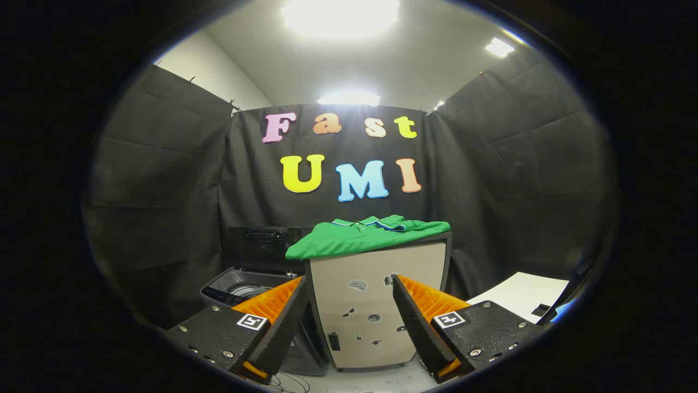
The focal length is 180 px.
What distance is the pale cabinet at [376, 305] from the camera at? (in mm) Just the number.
407

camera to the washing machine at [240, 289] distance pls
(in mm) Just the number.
559

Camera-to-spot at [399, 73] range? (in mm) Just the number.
1846

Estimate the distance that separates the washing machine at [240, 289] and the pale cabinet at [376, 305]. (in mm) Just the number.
575

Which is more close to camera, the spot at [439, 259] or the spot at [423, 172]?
spot at [439, 259]

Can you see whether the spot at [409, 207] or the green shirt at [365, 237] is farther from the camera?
spot at [409, 207]

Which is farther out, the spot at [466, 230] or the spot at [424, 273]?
spot at [466, 230]

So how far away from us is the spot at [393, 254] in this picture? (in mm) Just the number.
403

